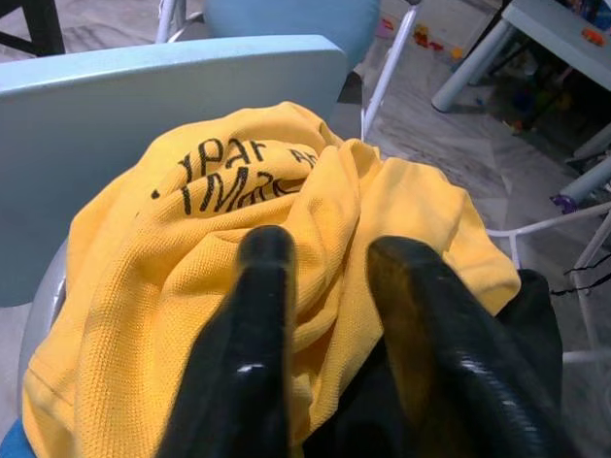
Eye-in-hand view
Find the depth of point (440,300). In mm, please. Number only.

68

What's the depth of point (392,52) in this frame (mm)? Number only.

758

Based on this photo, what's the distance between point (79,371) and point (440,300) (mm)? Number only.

104

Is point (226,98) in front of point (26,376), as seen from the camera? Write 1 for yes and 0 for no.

0

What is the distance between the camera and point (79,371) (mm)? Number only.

113

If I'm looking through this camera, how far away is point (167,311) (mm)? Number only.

131

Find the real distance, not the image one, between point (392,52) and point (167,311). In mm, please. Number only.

761

